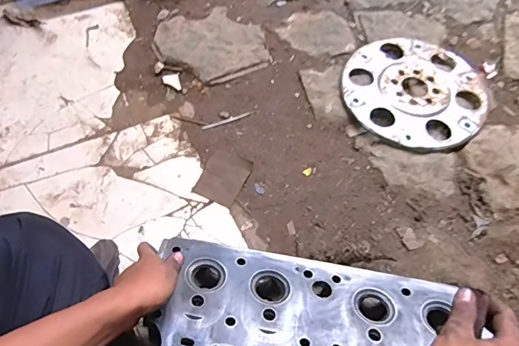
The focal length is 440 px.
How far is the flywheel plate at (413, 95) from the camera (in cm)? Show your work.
Opposite edges: (340, 95), (489, 95)
Real size: about 28.4 cm
Apparent size = 489 - 340 = 149 px
Distance from the camera = focal length * real size / apparent size = 440 * 28.4 / 149 = 83.9 cm
